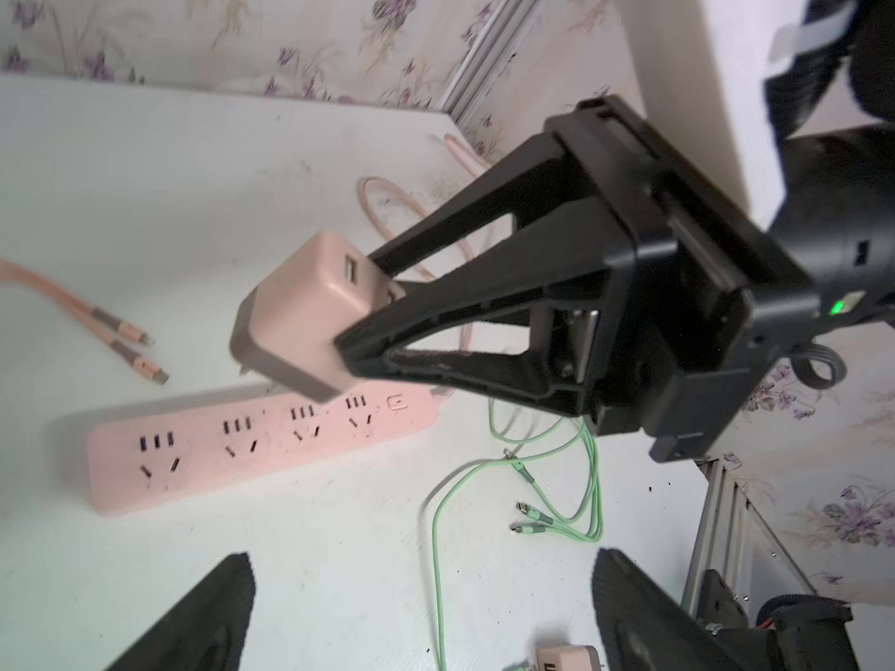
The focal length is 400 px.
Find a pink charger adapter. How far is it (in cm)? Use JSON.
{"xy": [329, 285], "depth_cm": 11.4}
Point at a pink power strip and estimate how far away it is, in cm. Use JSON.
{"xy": [164, 457], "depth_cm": 22.6}
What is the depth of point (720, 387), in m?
0.096
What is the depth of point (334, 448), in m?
0.284
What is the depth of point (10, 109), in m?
0.291
